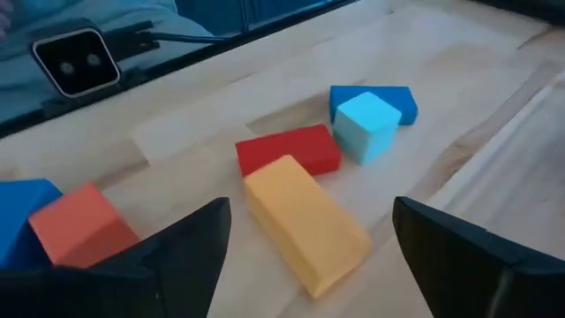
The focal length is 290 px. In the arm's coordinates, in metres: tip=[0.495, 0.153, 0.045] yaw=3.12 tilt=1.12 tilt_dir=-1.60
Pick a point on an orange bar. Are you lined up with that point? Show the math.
Orange bar: pixel (304, 221)
Where the gripper would land if lowered vertically: (311, 239)
Offset right in the picture ≈ -0.002 m
Offset up in the picture ≈ 0.009 m
Picture right, in the arm's axes = (cos(yaw), sin(yaw)) = (cos(3.12), sin(3.12)) = (-1.000, 0.022)
Picture up, in the arm's axes = (-sin(yaw), cos(yaw)) = (-0.022, -1.000)
Move = offset right * picture right + offset up * picture up = -0.002 * (-1.000, 0.022) + 0.009 * (-0.022, -1.000) = (0.002, -0.009) m
Target = tip + move = (0.495, 0.153) + (0.002, -0.009) = (0.497, 0.144) m
Length of the move = sqrt(0.002^2 + (-0.009)^2) = 0.009 m
Lined up (within 0.02 m)? 0.009 < 0.02, so yes
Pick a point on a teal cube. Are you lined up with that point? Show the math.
Teal cube: pixel (366, 124)
Where the gripper would land if lowered vertically: (311, 239)
Offset right in the picture ≈ 0.036 m
Offset up in the picture ≈ 0.068 m
Picture right, in the arm's axes = (cos(yaw), sin(yaw)) = (cos(3.12), sin(3.12)) = (-1.000, 0.022)
Picture up, in the arm's axes = (-sin(yaw), cos(yaw)) = (-0.022, -1.000)
Move = offset right * picture right + offset up * picture up = 0.036 * (-1.000, 0.022) + 0.068 * (-0.022, -1.000) = (-0.037, -0.067) m
Target = tip + move = (0.495, 0.153) + (-0.037, -0.067) = (0.458, 0.086) m
Length of the move = sqrt((-0.037)^2 + (-0.067)^2) = 0.077 m
Lined up (within 0.02 m)? 0.077 >= 0.02, so no
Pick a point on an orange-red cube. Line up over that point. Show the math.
Orange-red cube: pixel (84, 234)
Where the gripper would land if lowered vertically: (311, 239)
Offset right in the picture ≈ -0.102 m
Offset up in the picture ≈ 0.002 m
Picture right, in the arm's axes = (cos(yaw), sin(yaw)) = (cos(3.12), sin(3.12)) = (-1.000, 0.022)
Picture up, in the arm's axes = (-sin(yaw), cos(yaw)) = (-0.022, -1.000)
Move = offset right * picture right + offset up * picture up = -0.102 * (-1.000, 0.022) + 0.002 * (-0.022, -1.000) = (0.102, -0.004) m
Target = tip + move = (0.495, 0.153) + (0.102, -0.004) = (0.597, 0.149) m
Length of the move = sqrt(0.102^2 + (-0.004)^2) = 0.102 m
Lined up to begin with (within 0.02 m)? 0.102 >= 0.02, so no
